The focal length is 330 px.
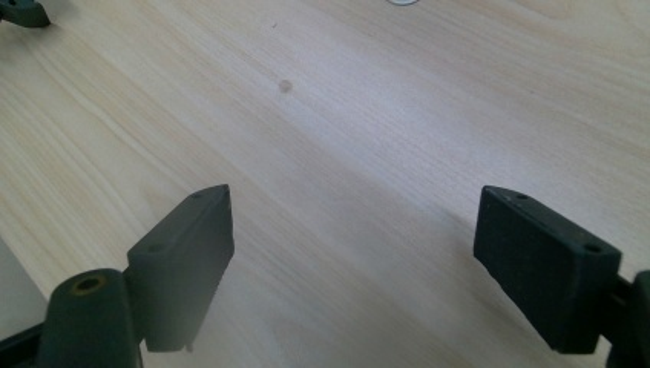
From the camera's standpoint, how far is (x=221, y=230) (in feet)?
0.30

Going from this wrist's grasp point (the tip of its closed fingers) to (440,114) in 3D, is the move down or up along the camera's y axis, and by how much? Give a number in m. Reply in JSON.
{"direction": "up", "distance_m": 0.034}

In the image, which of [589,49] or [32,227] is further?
[32,227]

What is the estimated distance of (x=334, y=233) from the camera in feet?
0.43

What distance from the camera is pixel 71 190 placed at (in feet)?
0.56

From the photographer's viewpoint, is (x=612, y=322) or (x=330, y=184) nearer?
(x=612, y=322)

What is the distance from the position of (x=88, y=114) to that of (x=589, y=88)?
0.755ft

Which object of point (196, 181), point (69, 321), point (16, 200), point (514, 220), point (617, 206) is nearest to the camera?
point (69, 321)

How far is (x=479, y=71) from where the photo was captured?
0.429ft

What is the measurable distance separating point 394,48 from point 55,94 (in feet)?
0.61

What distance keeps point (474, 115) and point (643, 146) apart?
0.179ft

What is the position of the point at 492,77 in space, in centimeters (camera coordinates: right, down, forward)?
(6.6, -4.1, 12.9)

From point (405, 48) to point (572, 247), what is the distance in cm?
10.4

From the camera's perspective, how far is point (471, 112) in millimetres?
128

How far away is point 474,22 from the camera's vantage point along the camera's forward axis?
13.5 centimetres

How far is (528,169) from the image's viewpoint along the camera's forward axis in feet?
0.39

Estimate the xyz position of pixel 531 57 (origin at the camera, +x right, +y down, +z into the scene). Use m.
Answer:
(0.079, -0.048, 0.127)

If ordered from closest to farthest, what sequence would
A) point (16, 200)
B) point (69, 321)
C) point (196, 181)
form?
1. point (69, 321)
2. point (196, 181)
3. point (16, 200)

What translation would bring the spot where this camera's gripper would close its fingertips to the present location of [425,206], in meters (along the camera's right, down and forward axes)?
(0.029, 0.002, 0.014)

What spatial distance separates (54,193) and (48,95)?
0.196 feet

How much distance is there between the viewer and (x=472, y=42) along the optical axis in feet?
0.44

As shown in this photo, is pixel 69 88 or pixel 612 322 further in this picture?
pixel 69 88

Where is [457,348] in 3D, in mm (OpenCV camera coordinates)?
(46, 57, 114)

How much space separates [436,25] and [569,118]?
63mm

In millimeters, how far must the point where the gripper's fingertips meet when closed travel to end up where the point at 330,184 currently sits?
26

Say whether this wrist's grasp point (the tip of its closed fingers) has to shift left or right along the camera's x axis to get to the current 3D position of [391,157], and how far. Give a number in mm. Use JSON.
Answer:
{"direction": "right", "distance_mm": 18}

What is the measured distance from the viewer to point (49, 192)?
173mm
